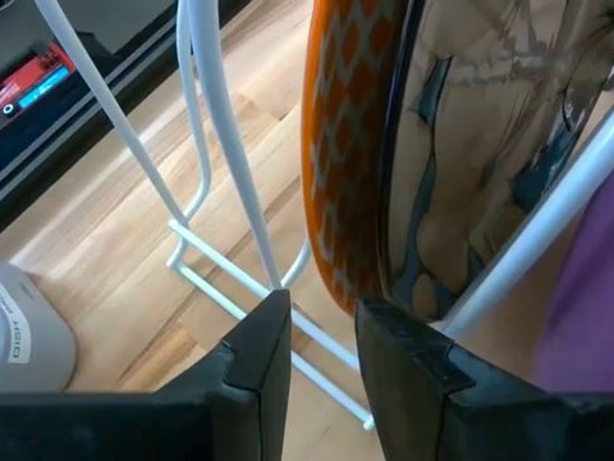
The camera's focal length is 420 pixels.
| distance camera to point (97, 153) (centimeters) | 28.5 |
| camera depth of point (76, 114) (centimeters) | 27.9 |
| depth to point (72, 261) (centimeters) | 25.6 |
